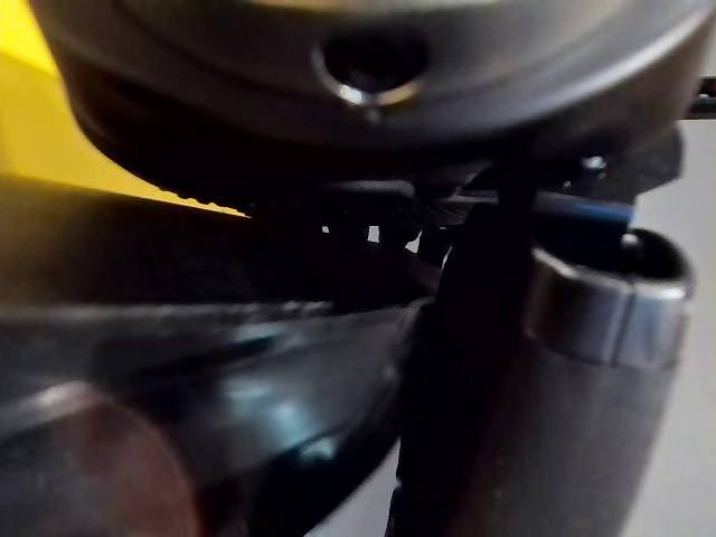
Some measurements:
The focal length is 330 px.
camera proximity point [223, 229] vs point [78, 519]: Point [78, 519].
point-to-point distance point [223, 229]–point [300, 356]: 3.4 cm.
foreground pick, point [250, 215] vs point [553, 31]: Point [553, 31].
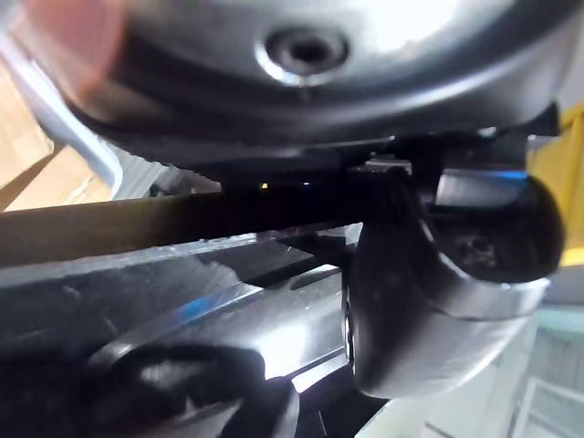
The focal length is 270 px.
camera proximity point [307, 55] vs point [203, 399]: Point [307, 55].
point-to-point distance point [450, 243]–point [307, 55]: 4.1 cm.
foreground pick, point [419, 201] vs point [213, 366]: Point [419, 201].
